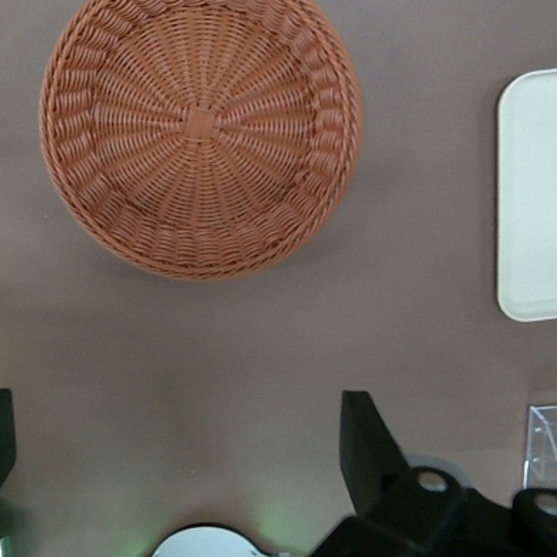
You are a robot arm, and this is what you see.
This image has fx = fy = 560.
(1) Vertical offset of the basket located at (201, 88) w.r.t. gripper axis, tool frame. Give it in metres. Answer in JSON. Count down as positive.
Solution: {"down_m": -0.117}
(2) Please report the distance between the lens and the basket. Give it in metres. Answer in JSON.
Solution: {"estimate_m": 0.538}
